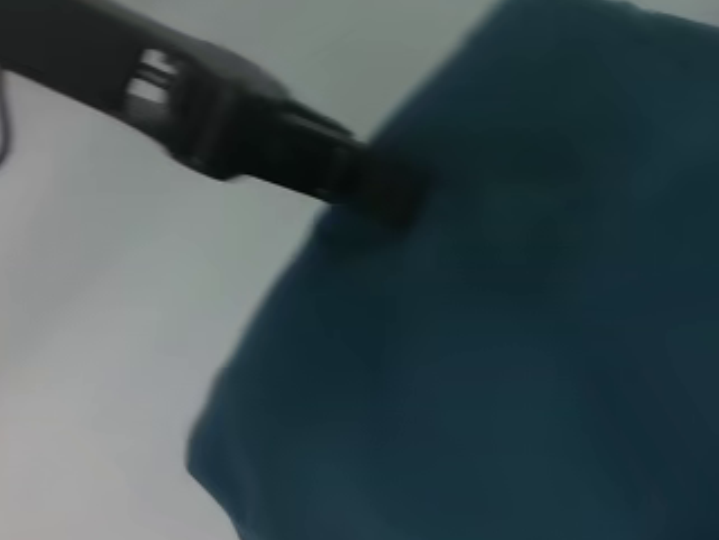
what is distance of pixel (500, 296) to the camera
Answer in m. Format: JSON
Answer:
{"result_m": 0.433}
Find the distance between pixel (668, 281) and pixel (478, 464). Answer in m. Format: JSON
Answer:
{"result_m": 0.079}
From the camera's point of view, is pixel (287, 373) more than 0.21 m away? Format: JSON
Answer:
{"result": true}
How far apart, point to point, are pixel (673, 128) and pixel (500, 296)? Answer in m. Format: JSON
Answer:
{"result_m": 0.080}
